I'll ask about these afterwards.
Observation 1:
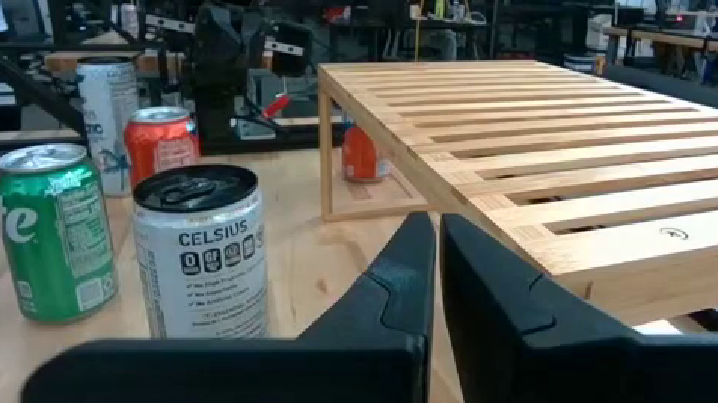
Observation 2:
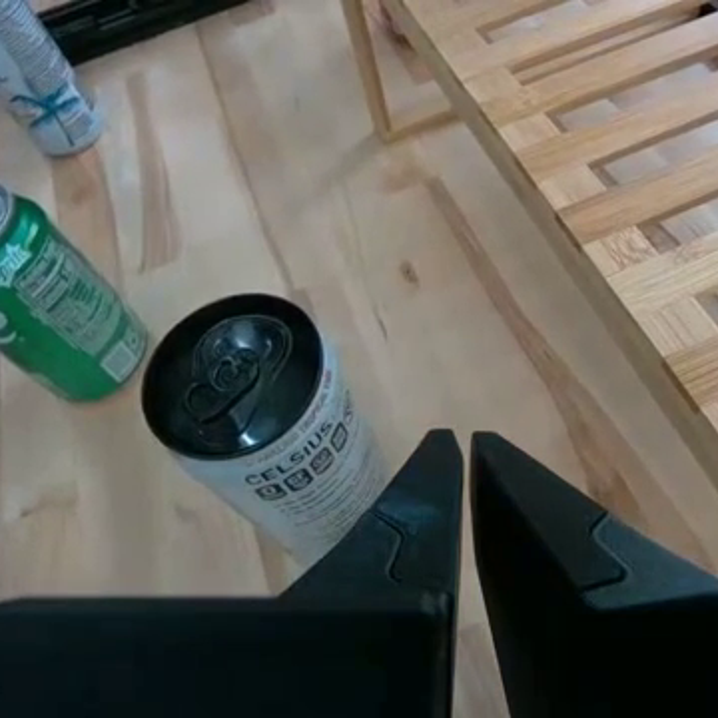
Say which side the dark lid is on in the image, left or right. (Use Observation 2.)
Left
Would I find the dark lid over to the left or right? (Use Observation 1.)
Left
